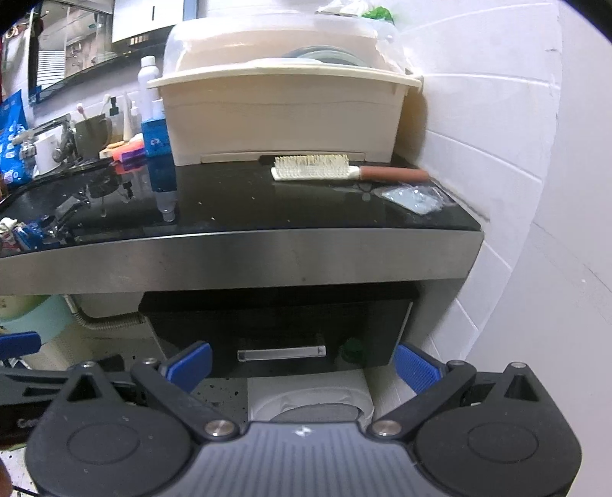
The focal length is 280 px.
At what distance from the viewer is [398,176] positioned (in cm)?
37.4

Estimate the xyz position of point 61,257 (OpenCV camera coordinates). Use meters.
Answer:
(-0.306, -0.033, 0.271)

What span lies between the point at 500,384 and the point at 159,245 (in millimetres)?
308

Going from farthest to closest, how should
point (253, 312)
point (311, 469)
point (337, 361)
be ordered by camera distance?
point (337, 361) → point (253, 312) → point (311, 469)

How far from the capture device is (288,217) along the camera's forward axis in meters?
0.29

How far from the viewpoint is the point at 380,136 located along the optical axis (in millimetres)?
441

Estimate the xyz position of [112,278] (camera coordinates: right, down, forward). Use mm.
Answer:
(-232, -6, 301)

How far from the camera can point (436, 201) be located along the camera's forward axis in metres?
0.34

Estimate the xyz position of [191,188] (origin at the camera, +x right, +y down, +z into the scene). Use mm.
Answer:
(-150, -128, 356)

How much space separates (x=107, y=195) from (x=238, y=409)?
807 millimetres

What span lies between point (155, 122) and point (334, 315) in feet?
1.69

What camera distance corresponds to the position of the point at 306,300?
45.6cm

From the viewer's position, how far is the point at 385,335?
1.748 ft

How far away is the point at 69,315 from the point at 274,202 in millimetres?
801

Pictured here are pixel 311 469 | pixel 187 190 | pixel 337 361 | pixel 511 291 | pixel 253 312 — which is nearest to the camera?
pixel 311 469

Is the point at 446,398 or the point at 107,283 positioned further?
the point at 107,283

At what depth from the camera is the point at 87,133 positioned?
21.36 inches

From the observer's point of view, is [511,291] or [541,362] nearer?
[541,362]

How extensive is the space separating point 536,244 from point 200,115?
0.50 m

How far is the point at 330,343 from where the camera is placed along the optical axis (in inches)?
20.47

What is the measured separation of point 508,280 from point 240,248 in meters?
0.32

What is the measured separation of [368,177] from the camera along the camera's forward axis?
1.231 ft

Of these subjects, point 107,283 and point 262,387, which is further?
point 262,387
